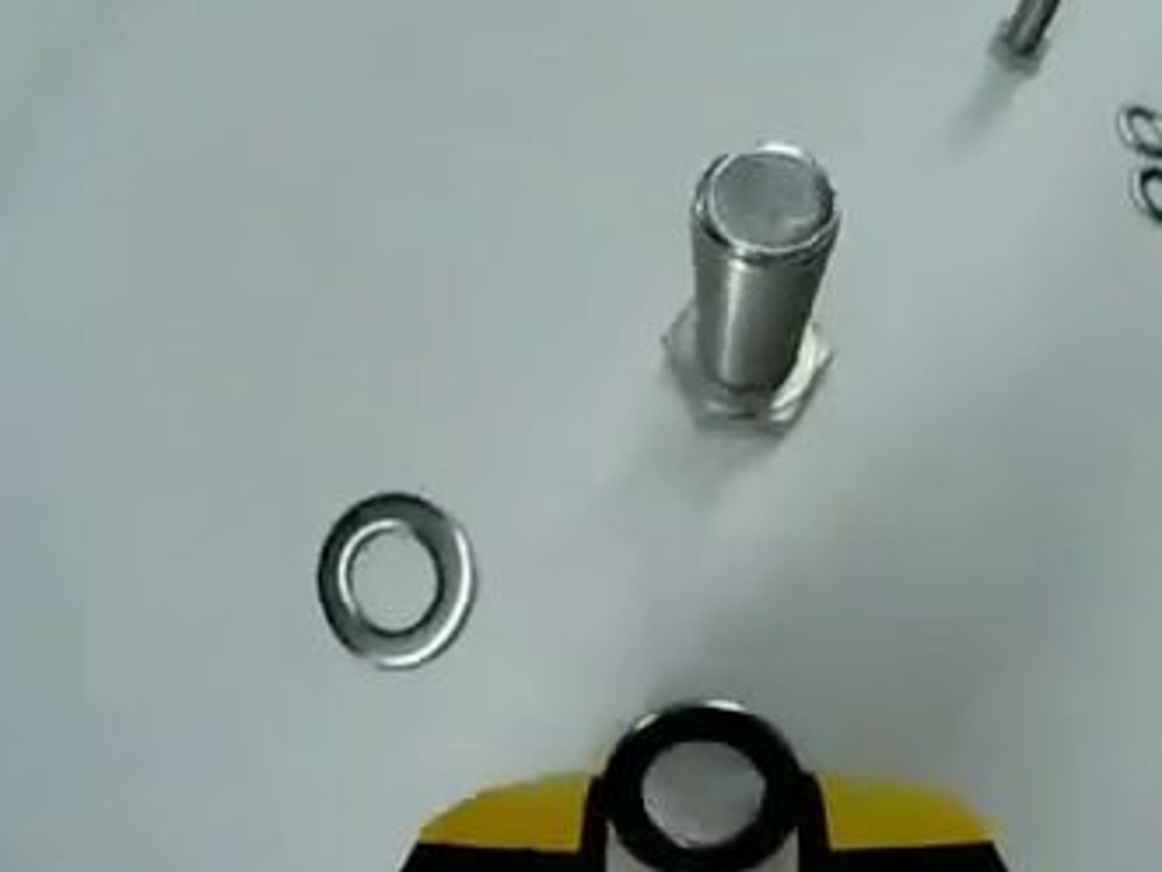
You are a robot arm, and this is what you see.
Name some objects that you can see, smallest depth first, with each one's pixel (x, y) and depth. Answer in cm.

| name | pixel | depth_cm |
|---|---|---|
| large silver bolt | [764, 222] | 9.5 |
| silver metal washer | [691, 782] | 14.3 |

